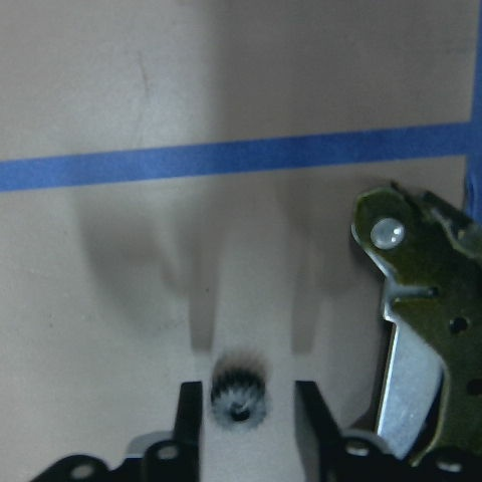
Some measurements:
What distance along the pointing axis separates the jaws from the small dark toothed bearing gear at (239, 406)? 1.4 centimeters more.
